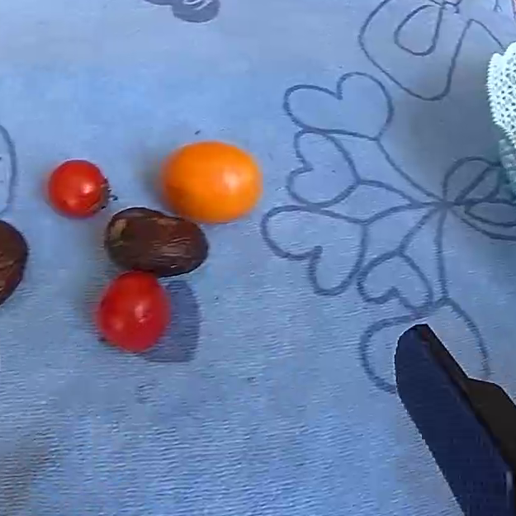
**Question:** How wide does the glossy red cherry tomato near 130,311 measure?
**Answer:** Approx. 2.6 centimeters.

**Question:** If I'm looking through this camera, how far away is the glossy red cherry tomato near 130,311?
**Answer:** Approx. 17.5 centimeters.

